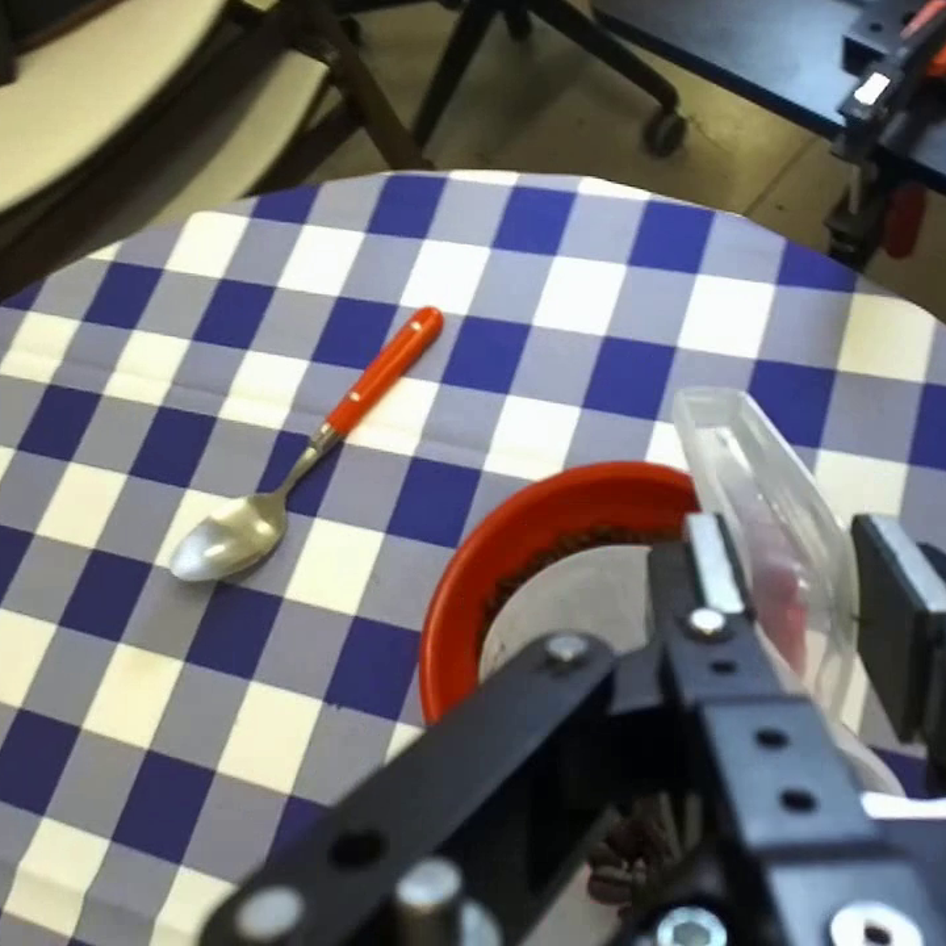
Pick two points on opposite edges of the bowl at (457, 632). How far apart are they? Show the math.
Real size ~ 13.2 cm
Opposite edges: (420, 649), (661, 465)
Apparent size = sqrt((661 - 420)**2 + (649 - 465)**2) = 303 px
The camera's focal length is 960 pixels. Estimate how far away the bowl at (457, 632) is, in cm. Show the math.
Depth = focal length * real size / apparent size = 960 * 13.2 / 303 = 41.8 cm
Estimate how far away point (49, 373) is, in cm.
59.3
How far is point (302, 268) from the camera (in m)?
0.58
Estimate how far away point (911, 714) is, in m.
0.14
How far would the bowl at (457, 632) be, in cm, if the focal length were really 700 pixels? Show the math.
Depth = focal length * real size / apparent size = 700 * 13.2 / 303 = 30.5 cm
